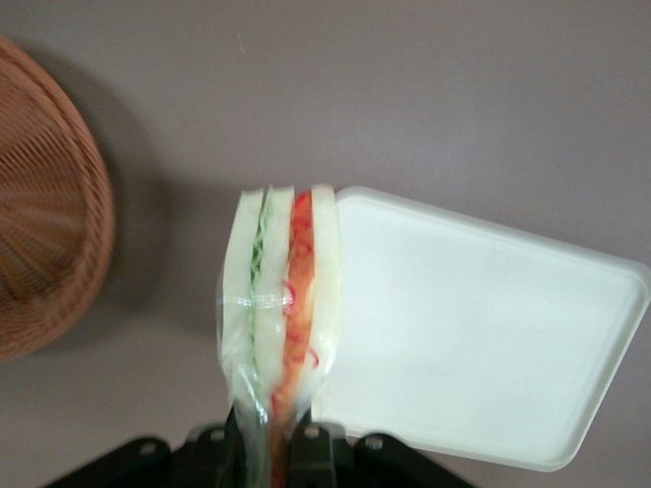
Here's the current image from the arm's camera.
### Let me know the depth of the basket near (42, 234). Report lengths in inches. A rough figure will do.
around 14 inches

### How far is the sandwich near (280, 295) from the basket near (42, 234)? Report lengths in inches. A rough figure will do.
around 13 inches

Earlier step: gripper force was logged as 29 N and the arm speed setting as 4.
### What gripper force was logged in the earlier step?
The logged gripper force was 29 N.

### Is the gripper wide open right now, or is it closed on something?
It is closed on the plastic wrapping of the sandwich.

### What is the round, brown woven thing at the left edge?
It is a wicker basket.

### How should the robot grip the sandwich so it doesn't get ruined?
Gently, without squeezing hard.

